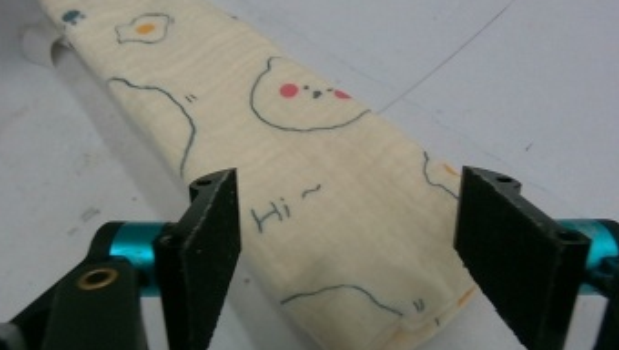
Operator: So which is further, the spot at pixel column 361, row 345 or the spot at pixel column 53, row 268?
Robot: the spot at pixel column 53, row 268
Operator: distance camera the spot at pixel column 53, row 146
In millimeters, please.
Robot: approx. 199 mm
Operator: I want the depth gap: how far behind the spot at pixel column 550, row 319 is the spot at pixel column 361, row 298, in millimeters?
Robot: approx. 38 mm
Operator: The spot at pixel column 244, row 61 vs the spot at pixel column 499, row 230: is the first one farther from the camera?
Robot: yes
